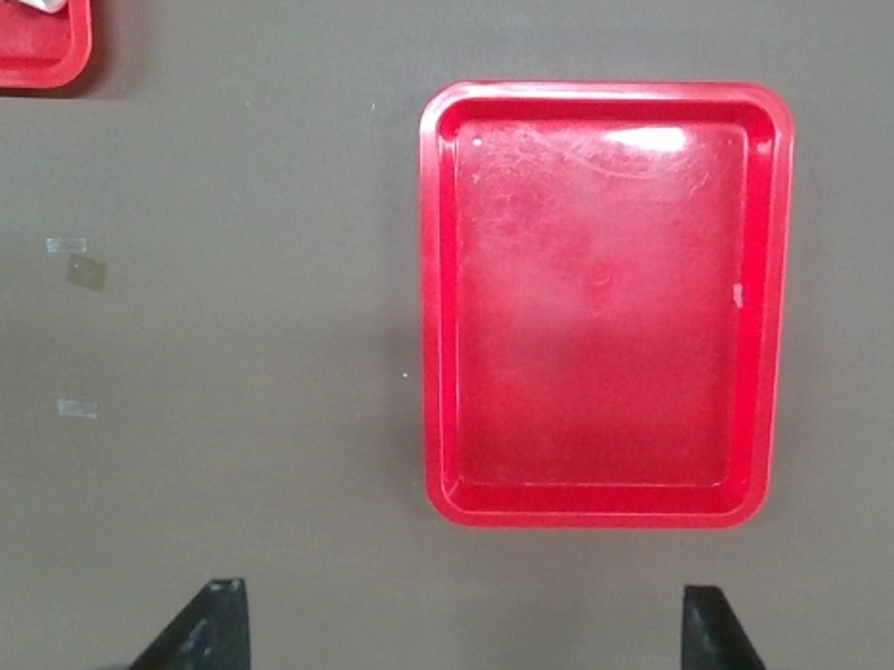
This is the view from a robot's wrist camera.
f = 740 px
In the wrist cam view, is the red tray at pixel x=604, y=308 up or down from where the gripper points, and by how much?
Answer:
3.2 centimetres up in the tool frame.
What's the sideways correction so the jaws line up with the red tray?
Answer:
Estimate: 7.8 centimetres to the right.
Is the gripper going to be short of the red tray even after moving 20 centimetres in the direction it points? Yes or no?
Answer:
yes
